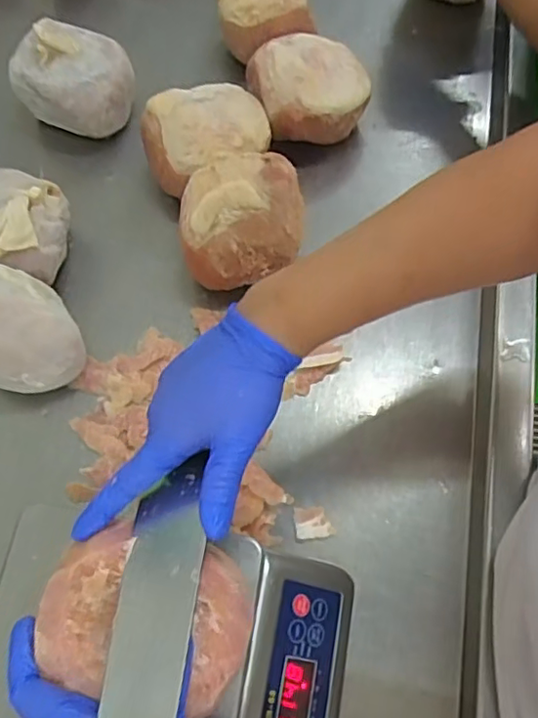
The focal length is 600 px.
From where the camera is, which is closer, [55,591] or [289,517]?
[55,591]

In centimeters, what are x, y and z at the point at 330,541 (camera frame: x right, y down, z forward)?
(5.5, 16.5, 52.4)

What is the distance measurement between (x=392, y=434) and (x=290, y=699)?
0.843ft

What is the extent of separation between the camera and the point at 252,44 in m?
0.772

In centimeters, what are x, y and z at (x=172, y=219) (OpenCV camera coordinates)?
(-11.3, -16.1, 71.9)

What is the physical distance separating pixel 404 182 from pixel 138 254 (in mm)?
321

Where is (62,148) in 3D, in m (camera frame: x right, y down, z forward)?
(-0.263, -0.264, 0.787)

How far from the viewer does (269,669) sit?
41.5 cm

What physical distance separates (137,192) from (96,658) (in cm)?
55.4

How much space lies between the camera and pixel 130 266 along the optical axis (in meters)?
0.692

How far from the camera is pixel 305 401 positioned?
0.588 metres

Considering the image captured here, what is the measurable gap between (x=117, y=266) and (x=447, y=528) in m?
0.456

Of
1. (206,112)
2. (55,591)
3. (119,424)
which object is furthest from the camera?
(206,112)

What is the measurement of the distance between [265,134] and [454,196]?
14.26 inches

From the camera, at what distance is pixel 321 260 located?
1.233 feet

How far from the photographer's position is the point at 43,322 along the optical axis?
55.6 cm

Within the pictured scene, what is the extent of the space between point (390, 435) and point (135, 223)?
38.6 centimetres

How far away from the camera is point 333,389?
1.930 feet

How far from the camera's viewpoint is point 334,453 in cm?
57.2

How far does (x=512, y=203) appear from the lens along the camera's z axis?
357mm

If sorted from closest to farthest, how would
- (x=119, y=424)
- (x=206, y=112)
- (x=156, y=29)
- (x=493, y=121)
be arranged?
(x=119, y=424) → (x=206, y=112) → (x=493, y=121) → (x=156, y=29)

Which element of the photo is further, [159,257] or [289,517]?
[159,257]
